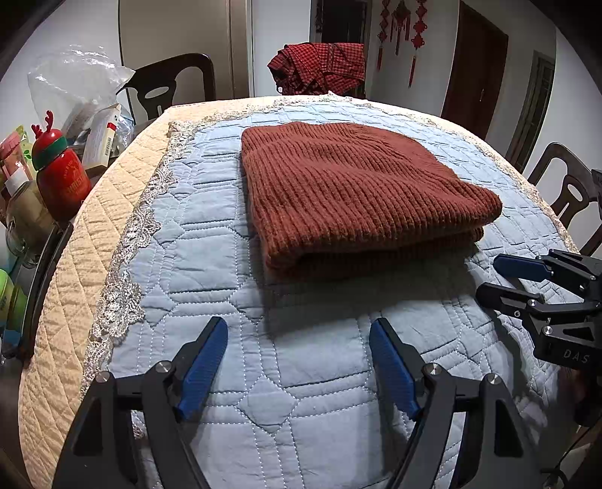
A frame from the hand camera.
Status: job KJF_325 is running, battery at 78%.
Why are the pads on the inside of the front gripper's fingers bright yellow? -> The pads on the front gripper's fingers are actually blue, not yellow.
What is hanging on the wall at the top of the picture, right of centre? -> Red decorations with tassels are hanging there.
Compute the depth of the folded sweater located at (354, 196) in camera coordinates. -> 12.0 centimeters
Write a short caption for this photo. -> A folded knit garment lies on a quilted tablecloth in front of black robotic grippers.
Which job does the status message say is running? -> The status message says job KJF_325 is running.
